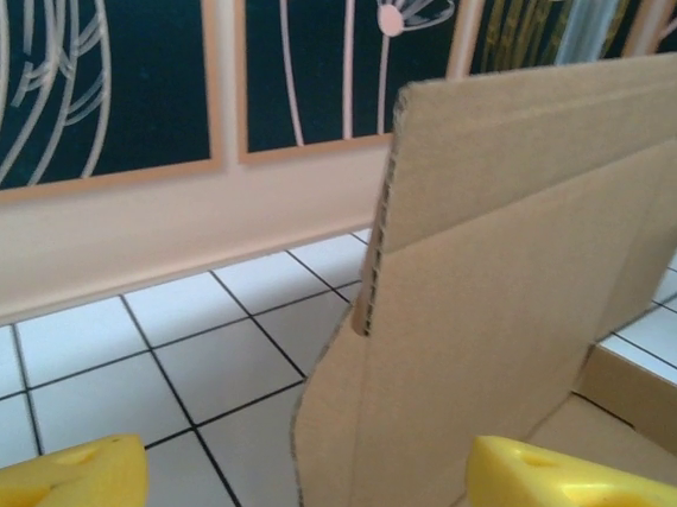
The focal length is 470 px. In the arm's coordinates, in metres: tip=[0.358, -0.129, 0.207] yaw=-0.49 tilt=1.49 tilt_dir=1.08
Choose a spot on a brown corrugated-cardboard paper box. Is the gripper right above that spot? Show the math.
Brown corrugated-cardboard paper box: at (527, 230)
Spot straight below the gripper: below the picture
Offset right in the picture ~ 0.083 m
Offset up in the picture ~ 0.100 m
Picture right, in the arm's axes = (cos(yaw), sin(yaw)) = (cos(-0.49), sin(-0.49)) = (0.882, -0.471)
Picture up, in the arm's axes = (-sin(yaw), cos(yaw)) = (0.471, 0.882)
Move = offset right * picture right + offset up * picture up = 0.083 * (0.882, -0.471) + 0.100 * (0.471, 0.882) = (0.120, 0.049) m
New position = tip + move = (0.358, -0.129) + (0.120, 0.049) = (0.478, -0.080) m
Distance to move = sqrt(0.120**2 + 0.049**2) = 0.130 m
Lined up (within 0.02 m)? 0.130 >= 0.02, so no
